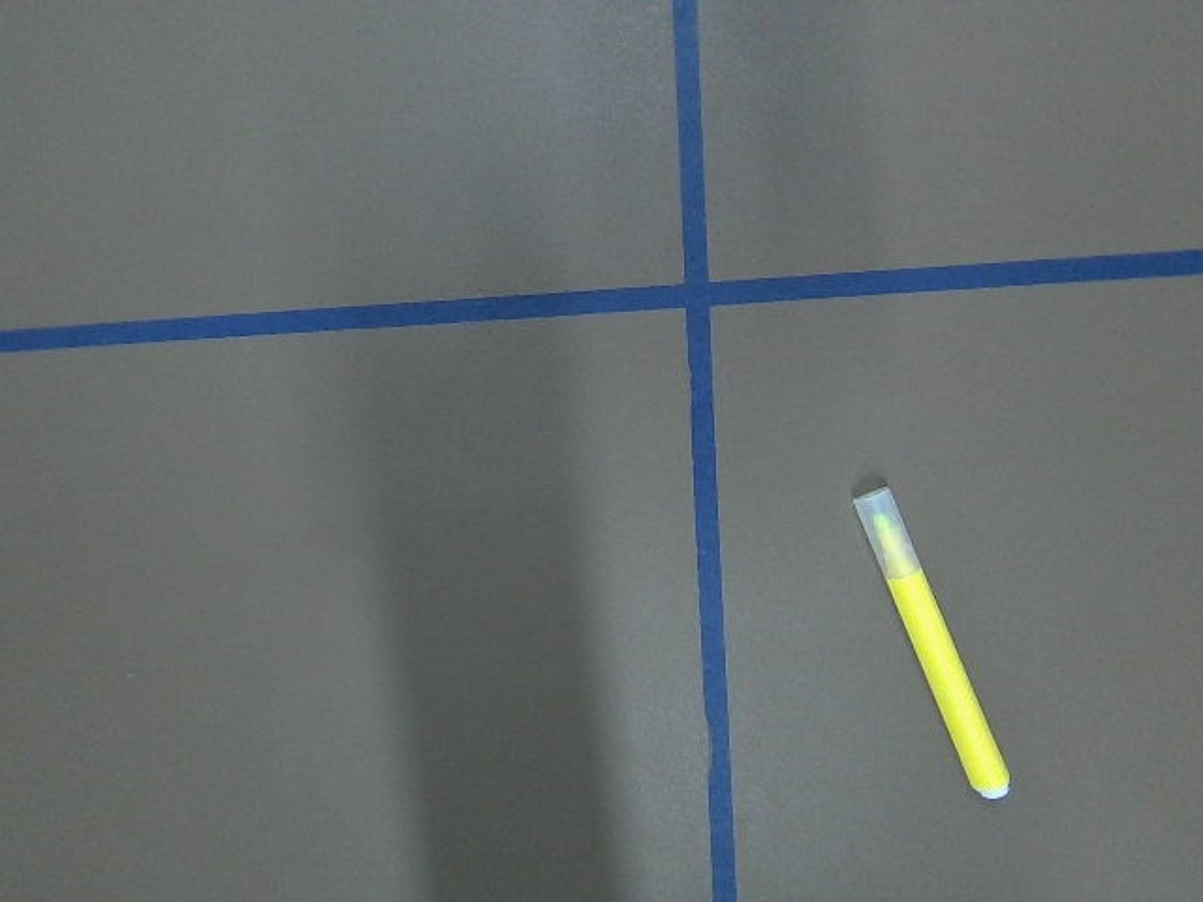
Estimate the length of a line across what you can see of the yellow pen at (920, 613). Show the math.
Actual span ≈ 13.5 cm
Opposite edges: (870, 493), (997, 797)
Span in pixels = √((997 - 870)² + (797 - 493)²) = 329 px
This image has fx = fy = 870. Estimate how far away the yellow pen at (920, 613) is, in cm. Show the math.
Depth = focal length × actual span / span in pixels = 870 × 13.5 / 329 = 35.7 cm
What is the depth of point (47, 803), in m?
0.40
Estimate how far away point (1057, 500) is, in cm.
35.9
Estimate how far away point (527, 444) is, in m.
0.38
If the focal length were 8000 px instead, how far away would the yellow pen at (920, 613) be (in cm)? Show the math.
Depth = focal length × actual span / span in pixels = 8000 × 13.5 / 329 = 328.3 cm
